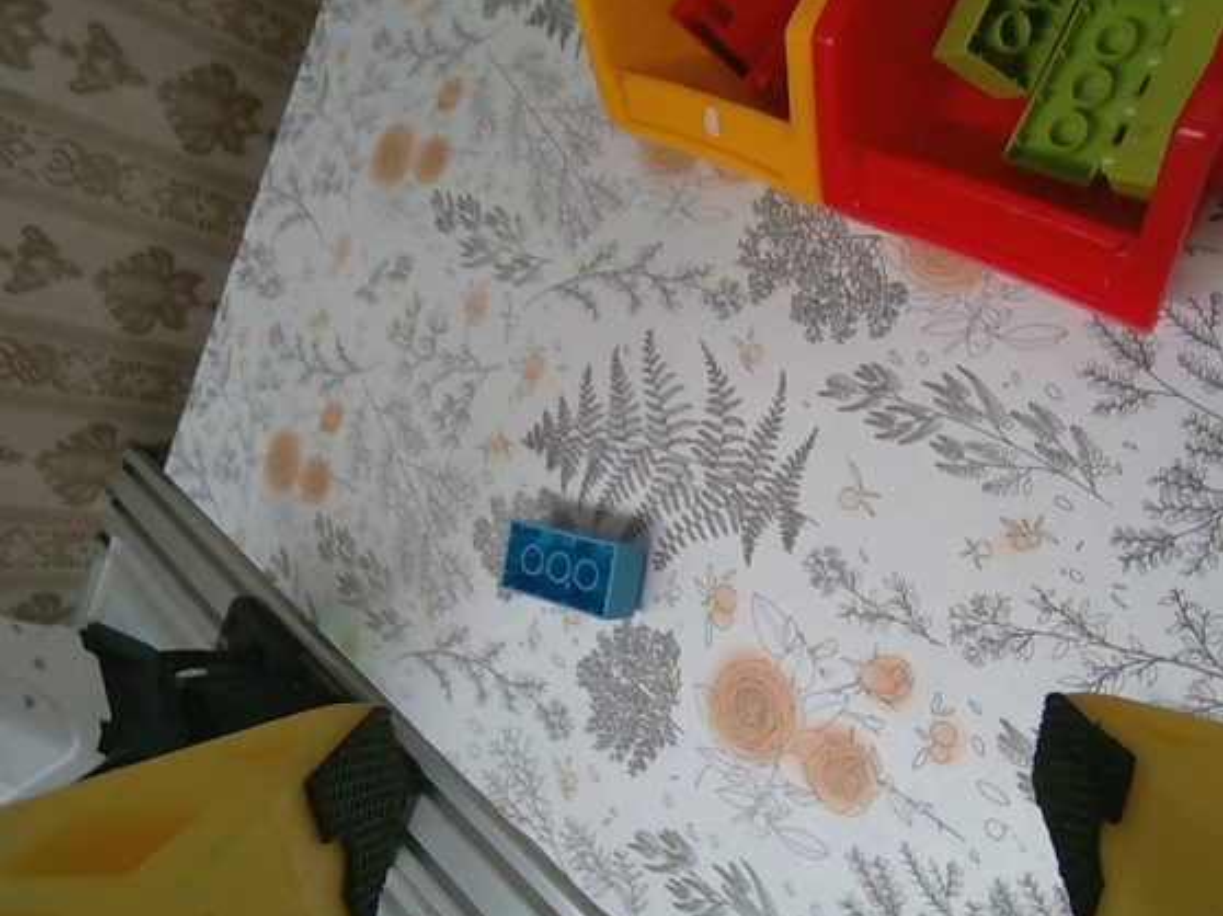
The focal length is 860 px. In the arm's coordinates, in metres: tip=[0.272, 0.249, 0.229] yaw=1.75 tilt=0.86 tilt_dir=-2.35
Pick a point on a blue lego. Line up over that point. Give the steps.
Blue lego: at (575, 568)
Going straight down, the gripper lands at: (1092, 648)
Error right in the image ≈ -0.195 m
Error up in the image ≈ 0.032 m
Image right, in the arm's axes = (cos(yaw), sin(yaw)) = (cos(1.75), sin(1.75)) = (-0.178, 0.984)
Image up, in the arm's axes = (-sin(yaw), cos(yaw)) = (-0.984, -0.178)
Move = error right * image right + error up * image up = -0.195 * (-0.178, 0.984) + 0.032 * (-0.984, -0.178) = (0.003, -0.198) m
Target = tip + move = (0.272, 0.249) + (0.003, -0.198) = (0.275, 0.051) m
Distance to move = sqrt(0.003^2 + (-0.198)^2) = 0.198 m
Lined up to begin with (within 0.02 m)? 0.198 >= 0.02, so no
